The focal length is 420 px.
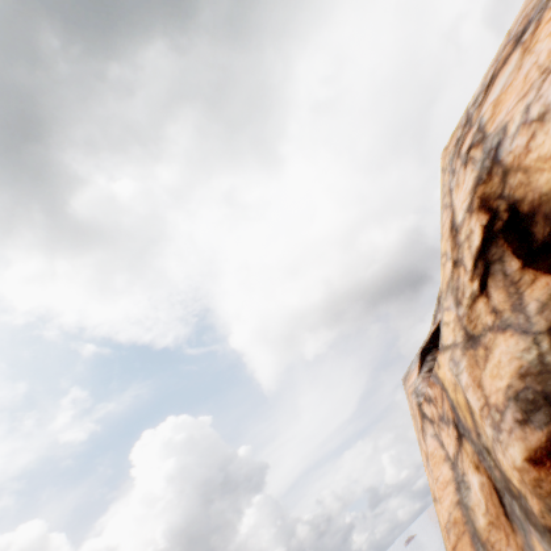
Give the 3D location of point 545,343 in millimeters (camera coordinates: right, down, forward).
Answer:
(2568, 639, 3571)

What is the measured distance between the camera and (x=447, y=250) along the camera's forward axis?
18.7ft

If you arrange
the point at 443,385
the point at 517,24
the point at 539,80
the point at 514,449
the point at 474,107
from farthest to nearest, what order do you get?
the point at 474,107
the point at 517,24
the point at 443,385
the point at 539,80
the point at 514,449

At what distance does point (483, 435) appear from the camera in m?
4.15

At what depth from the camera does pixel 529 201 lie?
13.9 ft

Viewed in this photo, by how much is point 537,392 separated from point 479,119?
12.7 ft

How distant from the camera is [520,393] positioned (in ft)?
11.7

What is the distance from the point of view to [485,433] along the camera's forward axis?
159 inches

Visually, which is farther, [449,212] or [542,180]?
[449,212]

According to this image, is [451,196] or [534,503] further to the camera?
[451,196]

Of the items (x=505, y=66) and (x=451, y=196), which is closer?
(x=505, y=66)

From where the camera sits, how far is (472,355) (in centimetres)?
440

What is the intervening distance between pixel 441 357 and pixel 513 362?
4.60ft

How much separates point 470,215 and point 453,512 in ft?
12.7

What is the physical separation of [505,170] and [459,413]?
9.55 ft

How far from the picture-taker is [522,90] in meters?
4.62

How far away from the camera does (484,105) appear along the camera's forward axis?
5.66 meters

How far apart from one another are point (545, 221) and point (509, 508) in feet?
9.69

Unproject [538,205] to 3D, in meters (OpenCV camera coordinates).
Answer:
(2.75, -0.70, 4.10)

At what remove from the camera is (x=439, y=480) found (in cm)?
543

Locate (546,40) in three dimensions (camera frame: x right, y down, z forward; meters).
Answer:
(2.99, -2.50, 4.54)

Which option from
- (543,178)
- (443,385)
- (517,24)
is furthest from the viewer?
(517,24)

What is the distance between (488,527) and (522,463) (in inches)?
63.5
